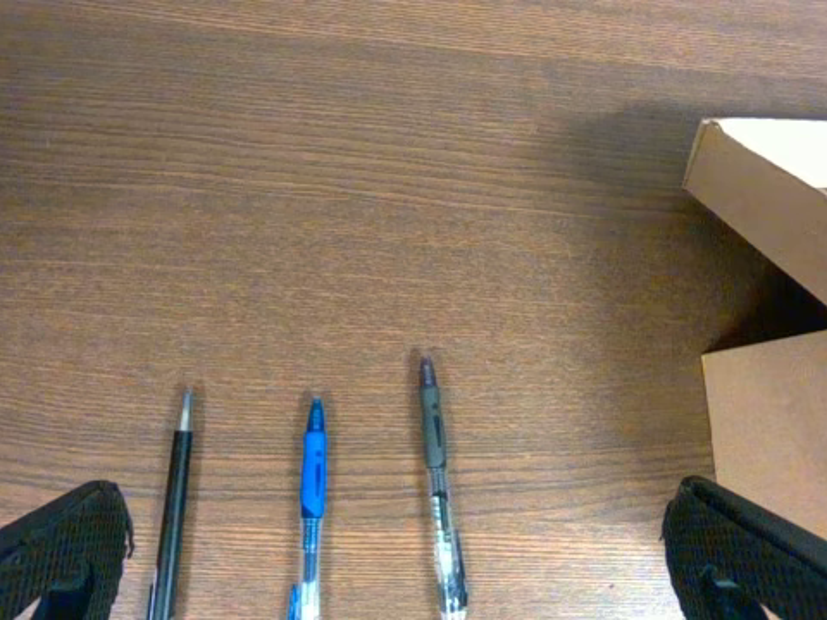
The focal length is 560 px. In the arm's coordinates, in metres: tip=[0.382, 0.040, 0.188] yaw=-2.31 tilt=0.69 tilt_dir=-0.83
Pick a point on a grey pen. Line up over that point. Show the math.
Grey pen: at (447, 536)
Spot straight below the gripper: (375, 464)
Error right in the picture ≈ 0.037 m
Error up in the picture ≈ -0.034 m
Picture right, in the arm's axes = (cos(yaw), sin(yaw)) = (cos(-2.31), sin(-2.31)) = (-0.674, -0.739)
Picture up, in the arm's axes = (-sin(yaw), cos(yaw)) = (0.739, -0.674)
Move = error right * picture right + error up * picture up = 0.037 * (-0.674, -0.739) + (-0.034) * (0.739, -0.674) = (-0.050, -0.004) m
Goal = tip + move = (0.382, 0.040) + (-0.050, -0.004) = (0.332, 0.036) m
Distance to move = sqrt((-0.050)^2 + (-0.004)^2) = 0.050 m
Lined up before the move (within 0.02 m)? 0.050 >= 0.02, so no
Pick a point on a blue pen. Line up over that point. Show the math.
Blue pen: at (312, 479)
Spot straight below the gripper: (375, 464)
Error right in the picture ≈ -0.030 m
Error up in the picture ≈ -0.007 m
Picture right, in the arm's axes = (cos(yaw), sin(yaw)) = (cos(-2.31), sin(-2.31)) = (-0.674, -0.739)
Picture up, in the arm's axes = (-sin(yaw), cos(yaw)) = (0.739, -0.674)
Move = error right * picture right + error up * picture up = -0.030 * (-0.674, -0.739) + (-0.007) * (0.739, -0.674) = (0.015, 0.027) m
Goal = tip + move = (0.382, 0.040) + (0.015, 0.027) = (0.397, 0.067) m
Distance to move = sqrt(0.015^2 + 0.027^2) = 0.031 m
Lined up before the move (within 0.02 m)? 0.031 >= 0.02, so no
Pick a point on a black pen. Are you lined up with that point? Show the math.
Black pen: at (164, 588)
Spot straight below the gripper: (375, 464)
Error right in the picture ≈ -0.098 m
Error up in the picture ≈ -0.057 m
Picture right, in the arm's axes = (cos(yaw), sin(yaw)) = (cos(-2.31), sin(-2.31)) = (-0.674, -0.739)
Picture up, in the arm's axes = (-sin(yaw), cos(yaw)) = (0.739, -0.674)
Move = error right * picture right + error up * picture up = -0.098 * (-0.674, -0.739) + (-0.057) * (0.739, -0.674) = (0.024, 0.111) m
Goal = tip + move = (0.382, 0.040) + (0.024, 0.111) = (0.406, 0.151) m
Distance to move = sqrt(0.024^2 + 0.111^2) = 0.114 m
Lined up (within 0.02 m)? 0.114 >= 0.02, so no
